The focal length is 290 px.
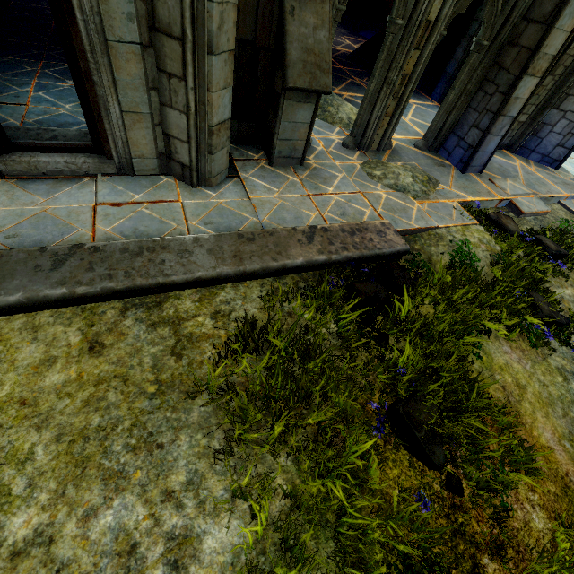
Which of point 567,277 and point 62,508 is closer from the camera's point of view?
point 62,508

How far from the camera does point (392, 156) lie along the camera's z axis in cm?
674

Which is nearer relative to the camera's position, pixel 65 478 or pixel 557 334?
pixel 65 478

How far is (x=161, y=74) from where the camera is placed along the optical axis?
140 inches

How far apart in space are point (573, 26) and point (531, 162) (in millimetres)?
4003

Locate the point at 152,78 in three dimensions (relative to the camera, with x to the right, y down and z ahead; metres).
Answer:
(-1.68, -2.61, 3.60)

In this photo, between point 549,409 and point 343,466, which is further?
point 549,409

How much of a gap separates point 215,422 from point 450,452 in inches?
90.0

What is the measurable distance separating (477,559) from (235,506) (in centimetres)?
202

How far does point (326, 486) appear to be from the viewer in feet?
7.43

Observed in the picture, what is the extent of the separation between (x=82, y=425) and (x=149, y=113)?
377 centimetres

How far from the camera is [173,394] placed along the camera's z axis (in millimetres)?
2578

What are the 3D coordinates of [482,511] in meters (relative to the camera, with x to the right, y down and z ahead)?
(1.75, 2.02, 2.58)

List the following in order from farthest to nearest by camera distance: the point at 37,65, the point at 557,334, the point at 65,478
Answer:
the point at 37,65 > the point at 557,334 > the point at 65,478

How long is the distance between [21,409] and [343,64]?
1390 cm

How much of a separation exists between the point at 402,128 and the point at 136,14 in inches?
280

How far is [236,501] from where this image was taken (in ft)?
6.73

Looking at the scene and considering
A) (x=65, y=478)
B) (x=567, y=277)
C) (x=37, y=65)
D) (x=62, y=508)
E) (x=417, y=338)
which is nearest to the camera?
(x=62, y=508)

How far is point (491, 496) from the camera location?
273 cm

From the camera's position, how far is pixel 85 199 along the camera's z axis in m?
3.91

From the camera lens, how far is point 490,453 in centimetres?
274

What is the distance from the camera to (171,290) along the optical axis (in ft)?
11.3

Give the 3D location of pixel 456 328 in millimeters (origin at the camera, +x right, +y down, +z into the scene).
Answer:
(2349, 576, 3967)
